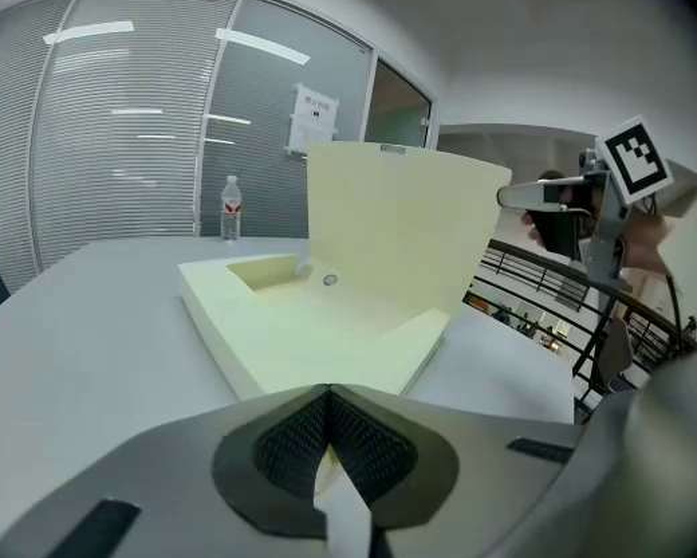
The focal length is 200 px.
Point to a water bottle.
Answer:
[231, 209]

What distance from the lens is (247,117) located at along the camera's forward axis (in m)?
0.93

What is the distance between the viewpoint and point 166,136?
700 millimetres

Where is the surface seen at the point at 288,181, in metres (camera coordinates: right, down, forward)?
(-0.389, -0.657, 1.247)

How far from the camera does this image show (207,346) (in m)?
0.18

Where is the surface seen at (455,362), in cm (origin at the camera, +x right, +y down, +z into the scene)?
(14.9, 11.4, 25.3)

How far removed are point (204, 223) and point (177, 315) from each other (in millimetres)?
1081

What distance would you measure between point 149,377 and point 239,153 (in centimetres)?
129.3

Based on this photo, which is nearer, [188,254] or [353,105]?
[188,254]

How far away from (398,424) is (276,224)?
1.42 metres

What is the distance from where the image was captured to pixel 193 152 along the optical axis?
32.49 inches

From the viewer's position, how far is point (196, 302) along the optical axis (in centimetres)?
18.0

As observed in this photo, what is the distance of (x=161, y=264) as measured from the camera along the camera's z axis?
1.141ft

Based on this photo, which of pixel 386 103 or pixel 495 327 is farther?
pixel 386 103

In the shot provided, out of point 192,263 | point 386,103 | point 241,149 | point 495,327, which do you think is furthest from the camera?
point 386,103

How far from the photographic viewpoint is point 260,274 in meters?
0.35

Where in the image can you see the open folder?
(307,325)

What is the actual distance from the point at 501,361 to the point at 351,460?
0.32m

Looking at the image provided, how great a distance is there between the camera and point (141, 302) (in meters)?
0.21
